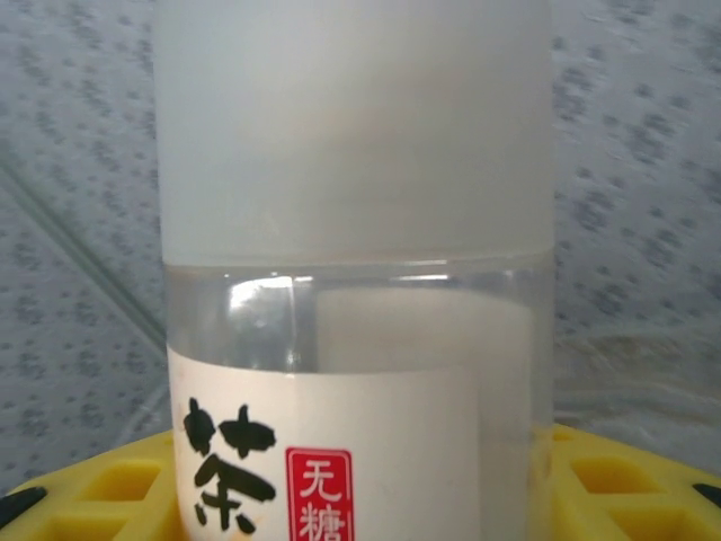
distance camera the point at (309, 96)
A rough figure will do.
about 6 cm
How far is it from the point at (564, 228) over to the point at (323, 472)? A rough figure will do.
about 50 cm
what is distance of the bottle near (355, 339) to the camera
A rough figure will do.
about 5 cm
